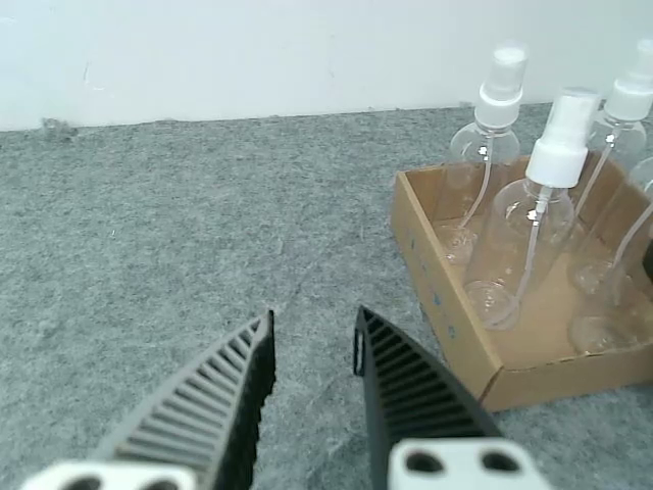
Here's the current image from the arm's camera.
how much behind the point at <445, 206> is the point at <455, 80>
Report lengths in cm. No need to be exact. Format: JSON
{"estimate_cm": 15}

Which is nearest the camera out of the point at <595, 277> and the point at <70, 123>? Format: JSON
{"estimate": "point at <595, 277>"}

How far is the point at <79, 453> from where the picture was taken, in cm? No need to be exact. Format: JSON
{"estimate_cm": 27}

How much more depth does the point at <187, 57> have than the point at <254, 244>, in cm? No need to be exact. Format: JSON
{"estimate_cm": 10}

Any idea how far the point at <595, 277> is from the point at <254, 244>, in cm? No need to be exact. Format: JSON
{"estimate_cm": 26}

